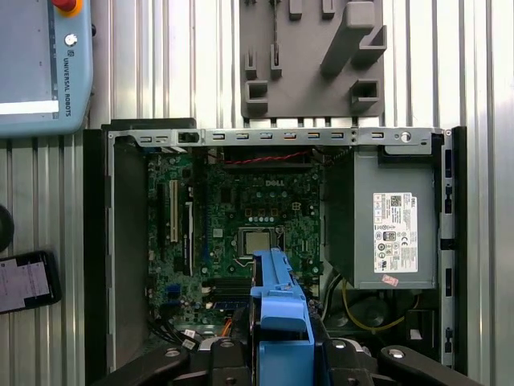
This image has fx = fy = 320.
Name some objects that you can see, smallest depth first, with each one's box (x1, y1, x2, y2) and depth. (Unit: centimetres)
1. green motherboard: [147, 153, 323, 331], 44.3 cm
2. black device with label: [0, 251, 62, 314], 45.7 cm
3. gray plastic tool holder: [240, 0, 386, 118], 45.9 cm
4. black round object: [0, 205, 14, 253], 46.4 cm

